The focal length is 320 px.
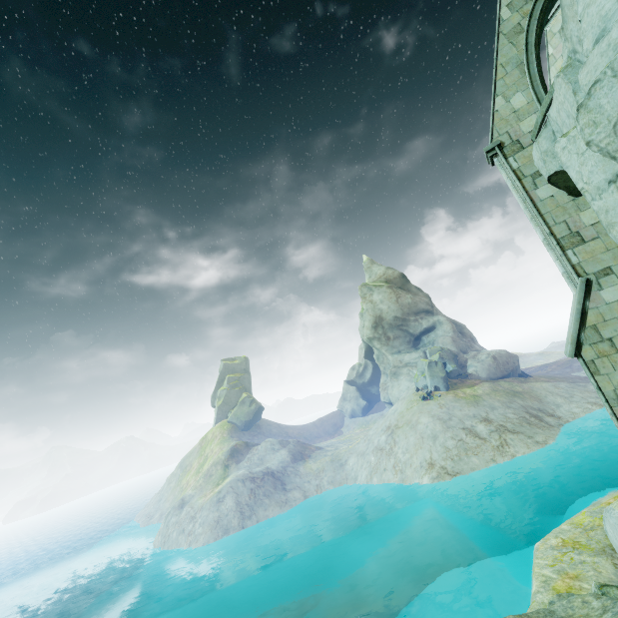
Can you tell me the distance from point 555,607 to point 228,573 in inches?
1235

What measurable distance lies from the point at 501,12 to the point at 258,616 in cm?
3868

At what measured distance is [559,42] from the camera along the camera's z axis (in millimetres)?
13078

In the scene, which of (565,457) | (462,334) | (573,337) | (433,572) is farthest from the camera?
(462,334)

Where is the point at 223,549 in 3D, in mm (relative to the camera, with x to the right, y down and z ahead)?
(-8775, 24628, 32886)

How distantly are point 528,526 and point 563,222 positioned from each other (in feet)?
79.8

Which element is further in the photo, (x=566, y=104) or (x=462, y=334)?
(x=462, y=334)

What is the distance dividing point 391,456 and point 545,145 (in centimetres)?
3461

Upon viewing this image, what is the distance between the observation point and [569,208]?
348 inches

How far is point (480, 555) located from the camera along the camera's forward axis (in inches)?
907

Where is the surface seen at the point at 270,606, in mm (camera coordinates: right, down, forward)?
(-3143, 24114, 26092)

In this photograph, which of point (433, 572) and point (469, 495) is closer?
point (433, 572)

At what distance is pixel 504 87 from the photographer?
988 centimetres

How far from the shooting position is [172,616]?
2764 cm

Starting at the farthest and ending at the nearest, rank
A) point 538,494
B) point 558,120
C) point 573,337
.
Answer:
point 538,494, point 573,337, point 558,120

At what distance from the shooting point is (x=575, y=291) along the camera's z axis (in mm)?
8784

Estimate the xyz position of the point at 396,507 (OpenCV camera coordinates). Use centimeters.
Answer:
(840, 1893, 3066)

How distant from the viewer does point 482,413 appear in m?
34.4

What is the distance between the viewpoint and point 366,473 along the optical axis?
36.9 m

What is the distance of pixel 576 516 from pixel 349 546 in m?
17.7

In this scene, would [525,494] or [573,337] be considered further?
[525,494]

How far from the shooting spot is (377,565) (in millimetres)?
24857

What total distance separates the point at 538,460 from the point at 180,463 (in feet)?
201
